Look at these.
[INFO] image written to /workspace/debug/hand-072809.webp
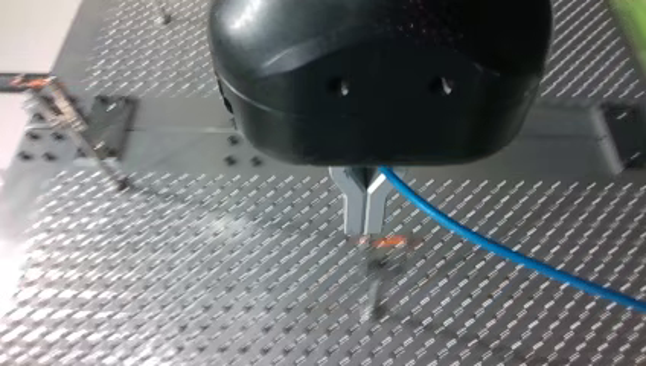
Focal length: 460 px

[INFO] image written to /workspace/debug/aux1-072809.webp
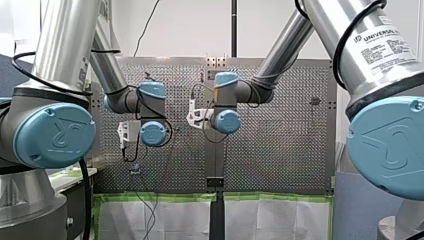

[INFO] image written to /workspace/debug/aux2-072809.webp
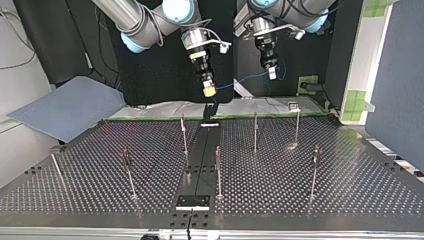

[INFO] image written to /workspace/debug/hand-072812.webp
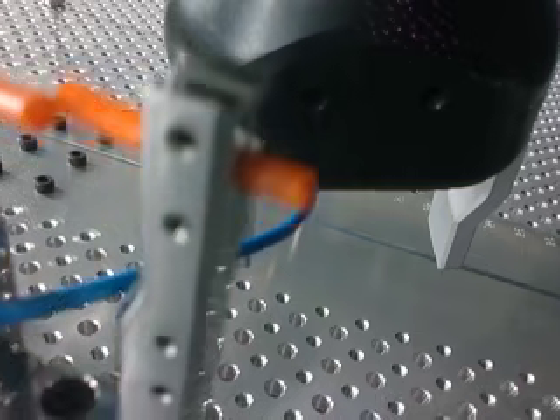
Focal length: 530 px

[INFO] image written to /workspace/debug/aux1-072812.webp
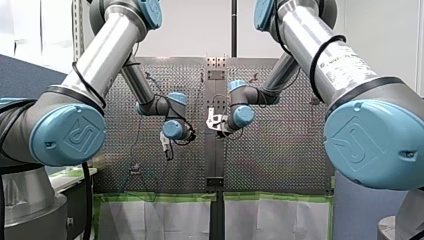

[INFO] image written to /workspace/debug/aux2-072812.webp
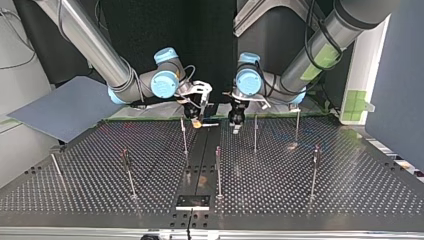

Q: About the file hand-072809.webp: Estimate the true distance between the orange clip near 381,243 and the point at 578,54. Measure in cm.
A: In the real scene, the orange clip near 381,243 and the point at 578,54 are separated by 39.9 cm, point to point.
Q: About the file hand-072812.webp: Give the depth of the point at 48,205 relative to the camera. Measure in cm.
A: The point at 48,205 lies at roughly 28.1 cm from the camera.
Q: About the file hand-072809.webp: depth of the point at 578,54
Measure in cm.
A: The picture puts the point at 578,54 at a depth of 62.9 cm.
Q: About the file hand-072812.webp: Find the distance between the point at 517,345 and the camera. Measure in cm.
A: The point at 517,345 sits 26.0 cm from the camera.
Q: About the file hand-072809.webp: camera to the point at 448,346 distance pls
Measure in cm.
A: Judging by eye, the point at 448,346 is 43.1 cm from the camera.
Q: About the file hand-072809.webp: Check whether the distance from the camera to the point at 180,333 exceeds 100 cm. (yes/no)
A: no
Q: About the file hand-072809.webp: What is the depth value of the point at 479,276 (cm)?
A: The z-distance from the camera to the point at 479,276 is 46.6 cm.
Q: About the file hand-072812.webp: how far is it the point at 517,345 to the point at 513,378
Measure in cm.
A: The straight-line distance between the point at 517,345 and the point at 513,378 is 2.4 cm.
